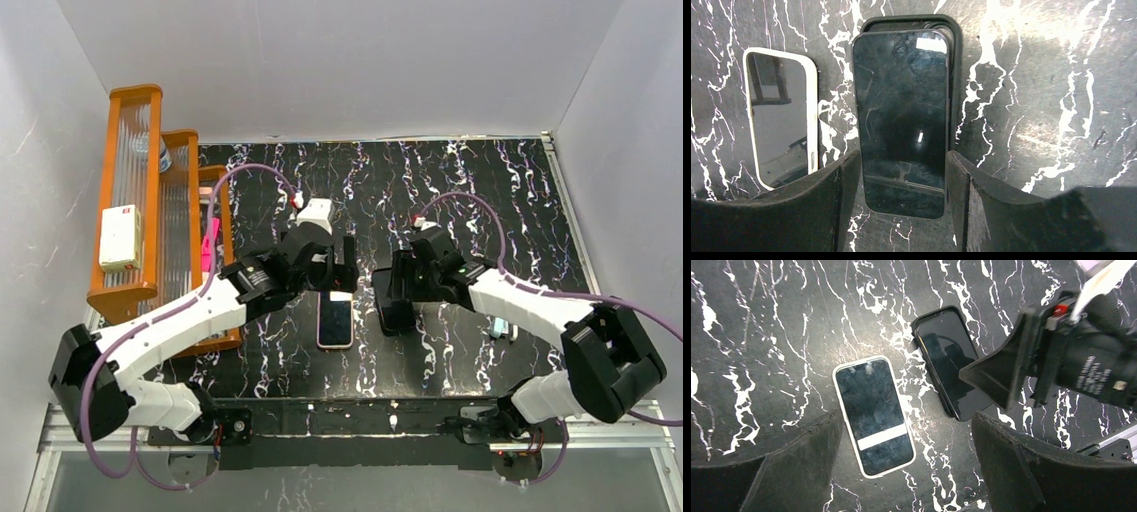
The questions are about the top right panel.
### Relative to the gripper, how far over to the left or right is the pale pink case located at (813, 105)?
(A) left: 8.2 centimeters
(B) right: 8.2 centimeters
(A) left: 8.2 centimeters

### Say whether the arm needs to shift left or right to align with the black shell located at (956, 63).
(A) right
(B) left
(A) right

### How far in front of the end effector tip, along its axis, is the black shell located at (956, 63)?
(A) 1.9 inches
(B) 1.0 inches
(A) 1.9 inches

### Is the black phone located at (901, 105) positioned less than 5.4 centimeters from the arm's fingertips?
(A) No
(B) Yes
(B) Yes

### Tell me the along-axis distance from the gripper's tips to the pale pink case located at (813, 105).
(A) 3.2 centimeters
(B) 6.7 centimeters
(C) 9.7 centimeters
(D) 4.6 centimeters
(B) 6.7 centimeters

